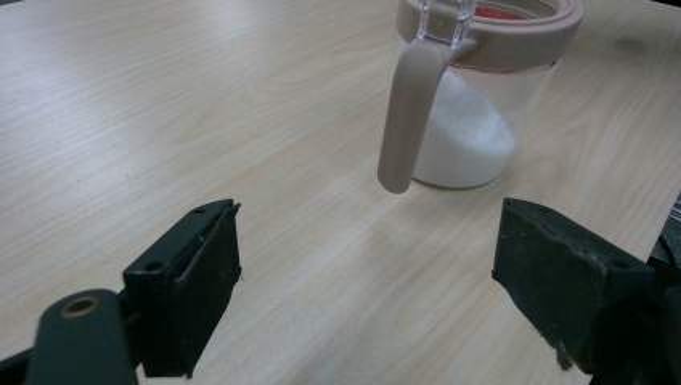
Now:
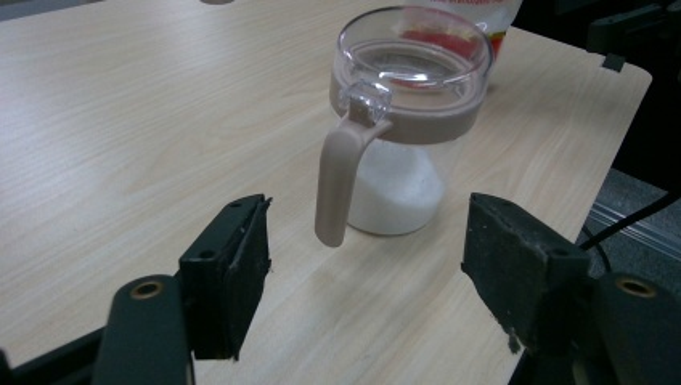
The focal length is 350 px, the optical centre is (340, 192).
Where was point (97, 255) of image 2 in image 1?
[150, 200]
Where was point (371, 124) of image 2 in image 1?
[452, 41]
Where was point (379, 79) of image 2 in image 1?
out of view
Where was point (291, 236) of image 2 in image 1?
[348, 187]
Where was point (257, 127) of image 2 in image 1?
[307, 83]
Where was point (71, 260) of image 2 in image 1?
[126, 204]
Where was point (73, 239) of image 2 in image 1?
[127, 185]
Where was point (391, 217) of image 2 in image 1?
[459, 166]
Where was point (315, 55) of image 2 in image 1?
[364, 15]
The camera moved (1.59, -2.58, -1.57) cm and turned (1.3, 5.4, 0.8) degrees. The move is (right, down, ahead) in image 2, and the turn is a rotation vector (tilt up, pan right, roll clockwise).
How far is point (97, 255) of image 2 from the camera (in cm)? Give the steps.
Same point in image 1: (150, 200)
Lens distortion: small
Without the rotation = (150, 200) rotated by (-1.3, -5.4, -0.8) degrees = (105, 212)
Parallax in y = 212 - 255 = -43 px
Pixels from centre = 212 - 192 = 20 px
Depth = (focal length * move down - pixels from centre * move ahead) / parallax = (350 * (-2.58) - 20 * (-1.57)) / (-43) = (-903 - (-31.4)) / (-43) = -871.6 / (-43) = 20.3 cm
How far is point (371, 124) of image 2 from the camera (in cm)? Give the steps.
Same point in image 1: (452, 41)
Lens distortion: small
Without the rotation = (452, 41) rotated by (-1.3, -5.4, -0.8) degrees = (414, 53)
Parallax in y = 53 - 124 = -71 px
Pixels from centre = 53 - 192 = -139 px
Depth = (focal length * move down - pixels from centre * move ahead) / parallax = (350 * (-2.58) - (-139) * (-1.57)) / (-71) = (-903 - 218.23) / (-71) = -1121.23 / (-71) = 15.8 cm
